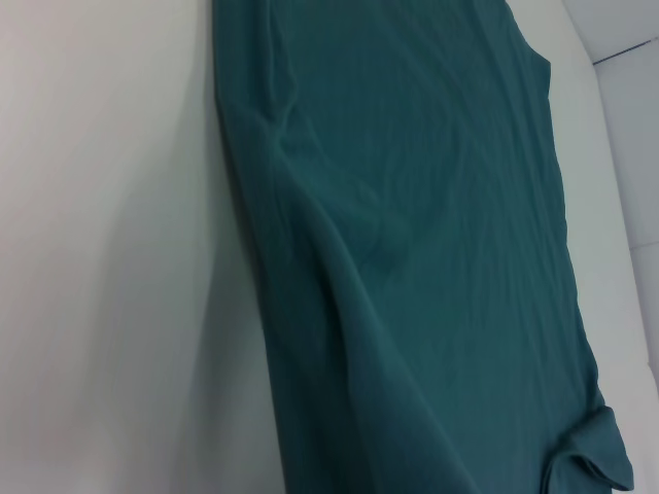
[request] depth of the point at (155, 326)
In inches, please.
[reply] 8 in.
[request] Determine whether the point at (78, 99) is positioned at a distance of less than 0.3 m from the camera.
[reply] Yes.
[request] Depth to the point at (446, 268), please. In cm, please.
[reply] 39 cm.
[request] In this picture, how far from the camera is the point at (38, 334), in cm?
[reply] 17 cm.
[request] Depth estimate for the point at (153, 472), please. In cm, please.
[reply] 18 cm.
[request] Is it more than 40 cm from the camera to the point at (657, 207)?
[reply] Yes.
